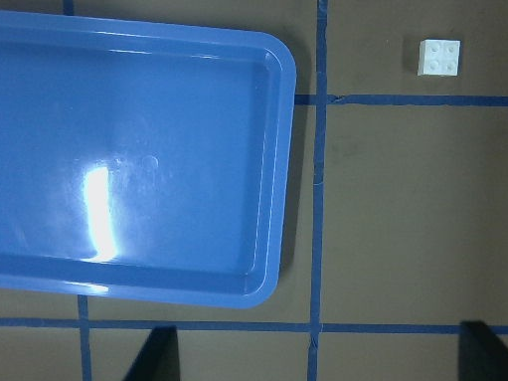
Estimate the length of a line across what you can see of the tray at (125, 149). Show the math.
Actual size ≈ 26.3 cm
Opposite edges: (107, 295), (130, 21)
Apparent size = √((130 − 107)² + (295 − 21)²) = 275 px
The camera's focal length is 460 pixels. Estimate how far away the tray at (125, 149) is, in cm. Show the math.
Depth = focal length × actual size / apparent size = 460 × 26.3 / 275 = 44.0 cm
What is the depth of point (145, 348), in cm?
13.0
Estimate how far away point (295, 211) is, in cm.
47.5
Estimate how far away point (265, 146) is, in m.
0.459
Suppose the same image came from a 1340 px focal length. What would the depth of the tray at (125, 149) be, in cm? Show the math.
Depth = focal length × actual size / apparent size = 1340 × 26.3 / 275 = 128.2 cm
